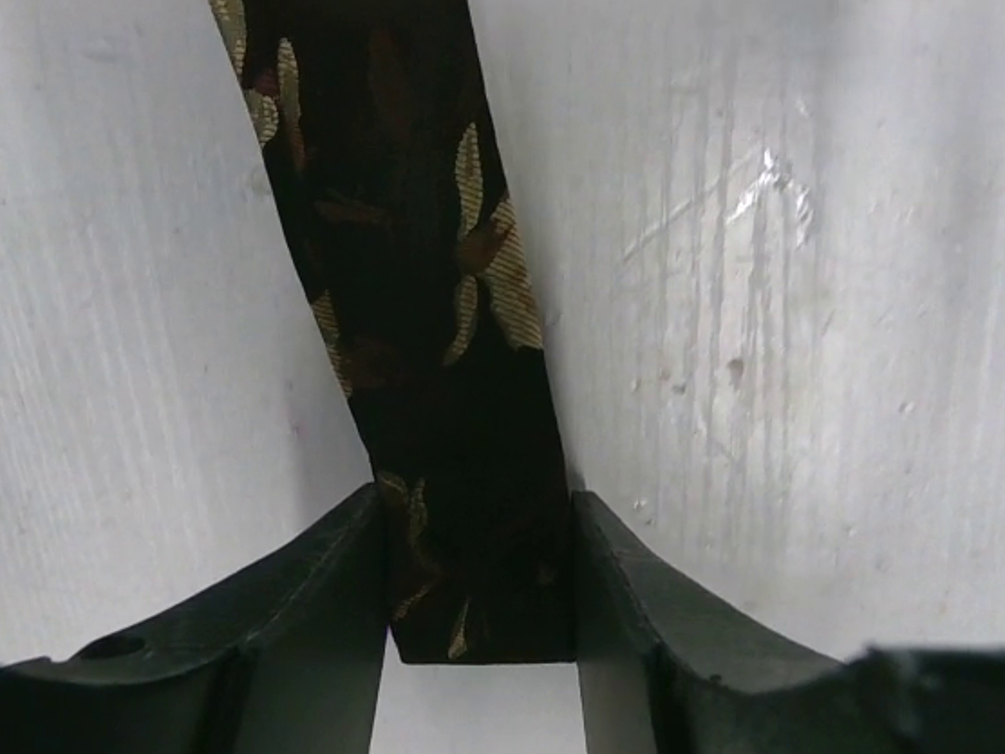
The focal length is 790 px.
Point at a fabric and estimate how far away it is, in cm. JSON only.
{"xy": [349, 42], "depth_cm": 12.2}
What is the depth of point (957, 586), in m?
0.16
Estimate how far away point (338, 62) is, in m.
0.12
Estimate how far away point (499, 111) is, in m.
0.13
